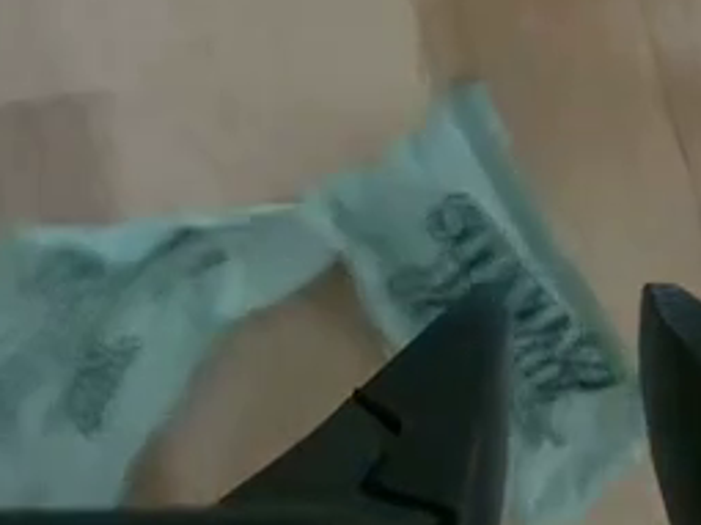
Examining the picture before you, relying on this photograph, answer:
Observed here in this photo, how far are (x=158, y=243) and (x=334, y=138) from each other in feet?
0.089

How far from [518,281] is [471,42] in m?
0.036

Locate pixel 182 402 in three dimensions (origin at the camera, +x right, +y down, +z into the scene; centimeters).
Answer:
(-2.1, 1.8, 12.4)

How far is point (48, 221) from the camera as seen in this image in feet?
0.407

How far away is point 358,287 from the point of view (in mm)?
126

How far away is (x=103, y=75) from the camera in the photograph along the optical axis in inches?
4.94

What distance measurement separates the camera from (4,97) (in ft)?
0.408

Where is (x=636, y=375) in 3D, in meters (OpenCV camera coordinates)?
(0.041, 0.016, 0.127)

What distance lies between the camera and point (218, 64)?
0.415 ft

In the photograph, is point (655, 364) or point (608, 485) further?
point (608, 485)

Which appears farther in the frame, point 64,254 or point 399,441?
point 64,254

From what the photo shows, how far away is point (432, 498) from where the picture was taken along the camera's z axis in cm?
6.2

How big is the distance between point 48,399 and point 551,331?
6.4 cm

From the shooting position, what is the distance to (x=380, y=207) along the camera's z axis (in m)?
0.125

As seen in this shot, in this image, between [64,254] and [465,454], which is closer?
[465,454]

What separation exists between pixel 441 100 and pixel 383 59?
0.40 inches

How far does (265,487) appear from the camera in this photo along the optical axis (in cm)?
6.5
